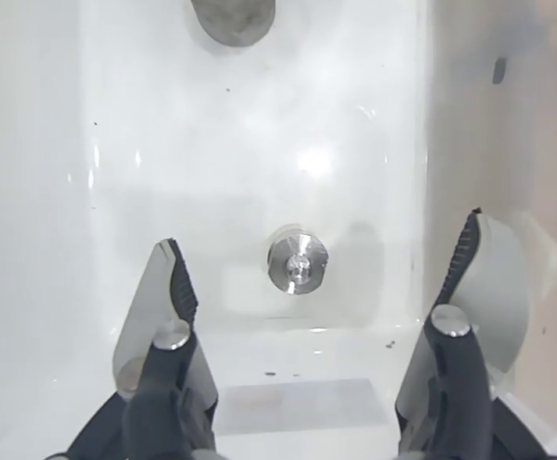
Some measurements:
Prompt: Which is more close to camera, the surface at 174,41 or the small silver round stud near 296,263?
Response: small silver round stud near 296,263

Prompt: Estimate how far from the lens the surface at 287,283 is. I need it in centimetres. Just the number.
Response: 16.0

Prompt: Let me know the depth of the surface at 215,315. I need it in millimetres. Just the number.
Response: 197

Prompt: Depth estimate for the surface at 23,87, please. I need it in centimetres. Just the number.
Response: 17.9

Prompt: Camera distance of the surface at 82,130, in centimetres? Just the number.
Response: 18.7

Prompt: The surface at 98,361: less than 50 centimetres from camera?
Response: Yes

